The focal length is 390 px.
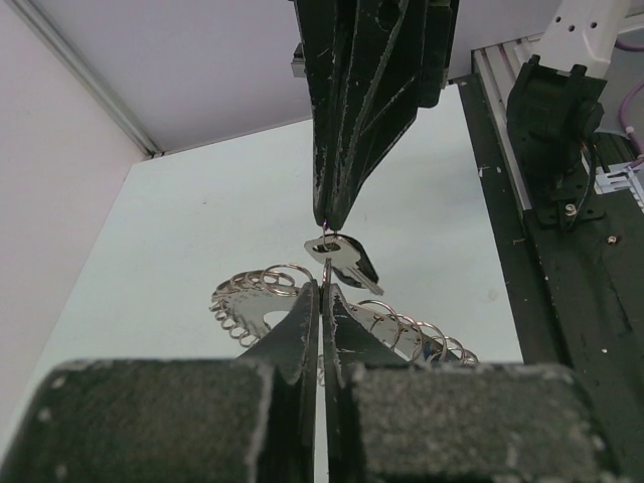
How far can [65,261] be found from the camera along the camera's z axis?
2.251ft

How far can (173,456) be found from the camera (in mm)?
30

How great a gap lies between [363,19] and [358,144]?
4.7 centimetres

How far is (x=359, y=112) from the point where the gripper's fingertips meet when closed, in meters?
0.072

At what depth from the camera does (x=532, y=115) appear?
0.425m

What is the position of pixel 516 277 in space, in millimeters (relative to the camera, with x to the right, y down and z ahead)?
(222, 38, 454)

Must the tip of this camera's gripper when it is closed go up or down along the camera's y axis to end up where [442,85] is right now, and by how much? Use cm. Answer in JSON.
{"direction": "up", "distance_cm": 9.6}

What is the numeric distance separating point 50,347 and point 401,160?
25.01 inches

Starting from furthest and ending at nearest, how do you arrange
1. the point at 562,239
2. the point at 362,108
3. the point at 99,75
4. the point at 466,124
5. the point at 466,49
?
the point at 99,75 > the point at 466,49 > the point at 466,124 > the point at 562,239 > the point at 362,108

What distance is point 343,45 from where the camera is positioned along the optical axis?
0.502ft

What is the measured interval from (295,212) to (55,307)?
0.439 meters

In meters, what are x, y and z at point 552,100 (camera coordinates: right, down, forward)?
(0.237, -0.150, 0.405)

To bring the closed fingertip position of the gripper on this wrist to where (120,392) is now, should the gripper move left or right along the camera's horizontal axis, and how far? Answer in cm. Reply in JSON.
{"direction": "left", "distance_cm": 1.6}

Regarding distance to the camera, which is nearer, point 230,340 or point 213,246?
point 230,340

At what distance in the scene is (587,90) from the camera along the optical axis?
0.391 metres

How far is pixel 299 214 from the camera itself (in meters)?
0.615

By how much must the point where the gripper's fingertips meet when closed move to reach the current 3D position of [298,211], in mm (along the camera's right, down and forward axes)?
(-41, -69, 469)

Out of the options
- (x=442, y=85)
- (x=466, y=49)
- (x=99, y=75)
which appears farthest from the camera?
(x=99, y=75)

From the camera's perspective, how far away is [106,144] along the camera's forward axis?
0.796 meters

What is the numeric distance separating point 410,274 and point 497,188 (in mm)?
173

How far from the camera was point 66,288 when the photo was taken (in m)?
0.682

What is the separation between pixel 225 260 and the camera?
61.0cm

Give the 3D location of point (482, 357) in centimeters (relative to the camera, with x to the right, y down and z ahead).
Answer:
(16.5, 11.9, 41.1)

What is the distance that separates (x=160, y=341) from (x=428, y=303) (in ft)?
1.242

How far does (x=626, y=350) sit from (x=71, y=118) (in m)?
0.902

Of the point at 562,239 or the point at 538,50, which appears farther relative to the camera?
the point at 562,239

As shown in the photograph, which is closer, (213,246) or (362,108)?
(362,108)
